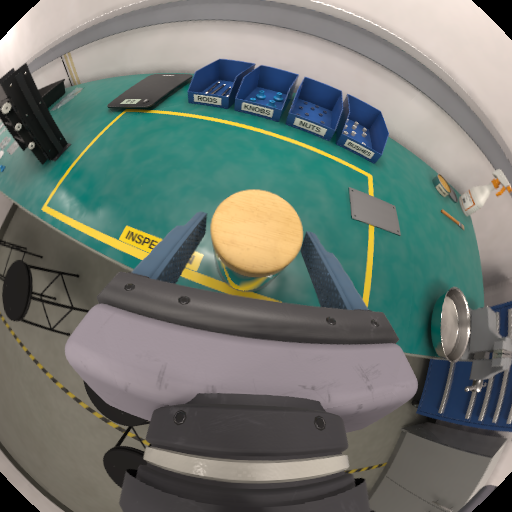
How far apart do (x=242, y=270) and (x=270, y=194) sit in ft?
0.249

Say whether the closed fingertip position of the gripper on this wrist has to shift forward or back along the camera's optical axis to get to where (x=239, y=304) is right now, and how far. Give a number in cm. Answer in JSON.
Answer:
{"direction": "back", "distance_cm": 13.1}

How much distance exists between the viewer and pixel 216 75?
40.0 cm

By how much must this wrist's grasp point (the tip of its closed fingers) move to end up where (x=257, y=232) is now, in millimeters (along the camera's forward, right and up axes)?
(-42, 2, -5)

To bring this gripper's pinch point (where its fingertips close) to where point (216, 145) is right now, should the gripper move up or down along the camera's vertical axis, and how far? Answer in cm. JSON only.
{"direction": "up", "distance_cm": 17.6}

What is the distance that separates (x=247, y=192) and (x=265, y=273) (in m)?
0.076

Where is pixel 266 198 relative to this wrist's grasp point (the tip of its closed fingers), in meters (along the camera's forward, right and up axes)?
(-0.029, 0.010, 0.027)

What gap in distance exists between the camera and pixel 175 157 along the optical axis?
11.94 inches

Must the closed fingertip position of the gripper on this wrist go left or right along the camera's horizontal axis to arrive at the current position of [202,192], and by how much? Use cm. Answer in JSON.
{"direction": "left", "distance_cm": 8.0}

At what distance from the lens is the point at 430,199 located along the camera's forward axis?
1.277ft

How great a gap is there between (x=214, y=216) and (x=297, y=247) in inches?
2.92

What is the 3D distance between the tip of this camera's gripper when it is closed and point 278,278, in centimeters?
8.1

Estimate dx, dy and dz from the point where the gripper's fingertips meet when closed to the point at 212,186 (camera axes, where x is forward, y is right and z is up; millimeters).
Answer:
(85, -66, 82)

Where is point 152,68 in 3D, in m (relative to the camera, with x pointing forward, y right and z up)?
(0.423, -0.367, 0.665)

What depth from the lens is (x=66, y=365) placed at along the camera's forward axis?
2.221ft

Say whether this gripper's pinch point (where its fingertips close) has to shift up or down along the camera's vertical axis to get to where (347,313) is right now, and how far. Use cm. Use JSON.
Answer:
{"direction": "down", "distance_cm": 5.0}

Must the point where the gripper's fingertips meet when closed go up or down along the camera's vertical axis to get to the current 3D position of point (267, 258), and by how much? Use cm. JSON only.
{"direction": "down", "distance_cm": 2.7}

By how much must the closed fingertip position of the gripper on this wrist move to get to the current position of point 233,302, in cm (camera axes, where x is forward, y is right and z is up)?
(-13.1, -0.8, -4.3)

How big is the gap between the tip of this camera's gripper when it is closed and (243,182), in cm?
13.3

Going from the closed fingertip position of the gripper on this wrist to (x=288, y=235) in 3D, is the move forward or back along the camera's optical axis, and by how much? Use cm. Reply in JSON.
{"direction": "back", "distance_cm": 3.9}
